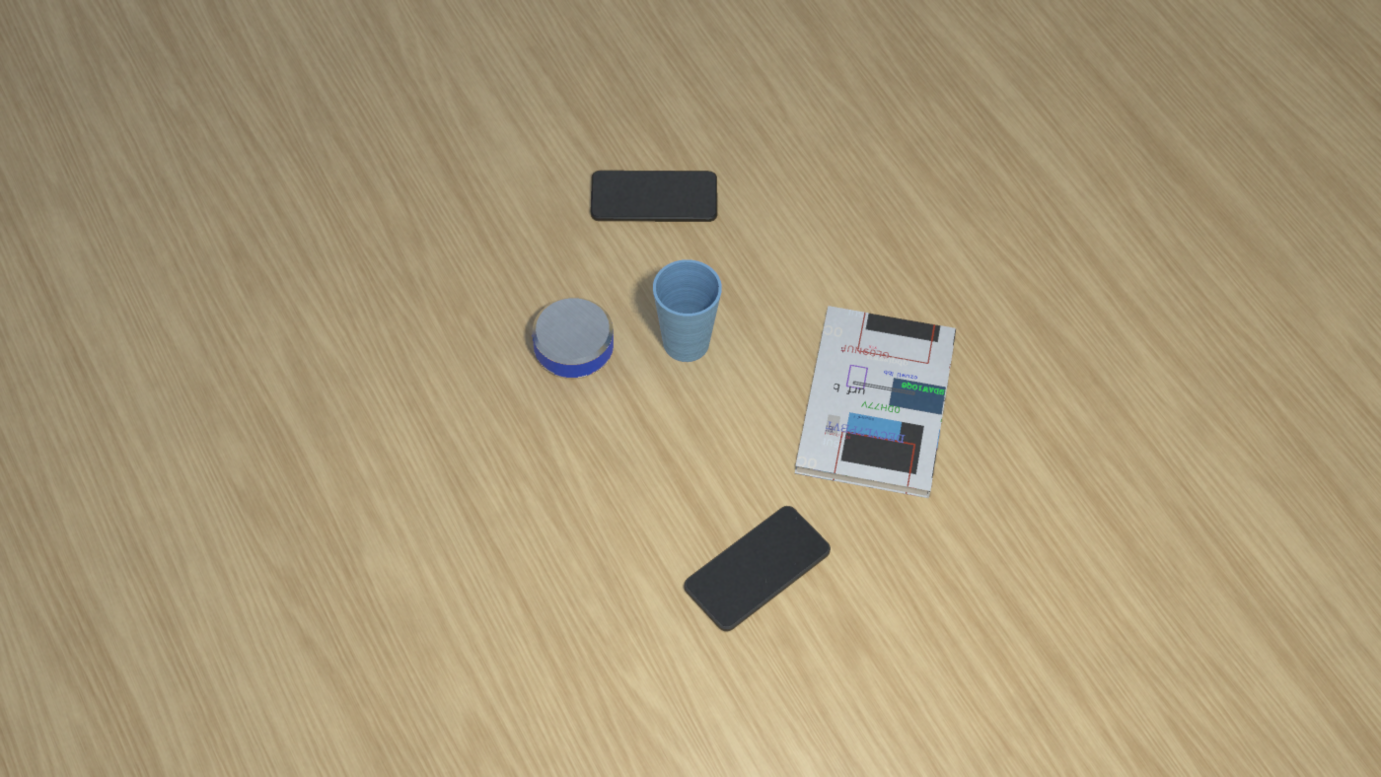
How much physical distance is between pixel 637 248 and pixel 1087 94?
569 mm

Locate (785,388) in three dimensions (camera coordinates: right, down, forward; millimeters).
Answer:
(100, -1, 1979)

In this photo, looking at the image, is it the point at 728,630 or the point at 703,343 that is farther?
the point at 703,343

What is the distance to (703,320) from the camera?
6.304 feet

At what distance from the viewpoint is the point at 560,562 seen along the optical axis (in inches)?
73.49

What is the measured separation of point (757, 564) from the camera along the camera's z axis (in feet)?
6.100

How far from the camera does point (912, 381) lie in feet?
6.451

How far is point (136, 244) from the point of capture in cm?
206.7

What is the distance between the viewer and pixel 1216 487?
1921mm

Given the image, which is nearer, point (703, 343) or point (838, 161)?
point (703, 343)

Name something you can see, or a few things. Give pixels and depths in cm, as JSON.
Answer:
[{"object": "phone", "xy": [757, 568], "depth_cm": 185.7}, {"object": "cup", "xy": [687, 297], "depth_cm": 198.1}]

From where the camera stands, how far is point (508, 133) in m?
2.157

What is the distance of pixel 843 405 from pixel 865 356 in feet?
0.217

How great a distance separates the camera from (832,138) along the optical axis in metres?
2.159

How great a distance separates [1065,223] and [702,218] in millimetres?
404

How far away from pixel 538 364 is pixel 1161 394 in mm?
657

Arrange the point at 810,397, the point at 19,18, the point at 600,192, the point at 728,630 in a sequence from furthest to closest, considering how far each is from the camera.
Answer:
the point at 19,18 > the point at 600,192 > the point at 810,397 > the point at 728,630

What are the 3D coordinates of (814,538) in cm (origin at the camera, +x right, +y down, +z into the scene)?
(12.3, 15.0, 187.5)
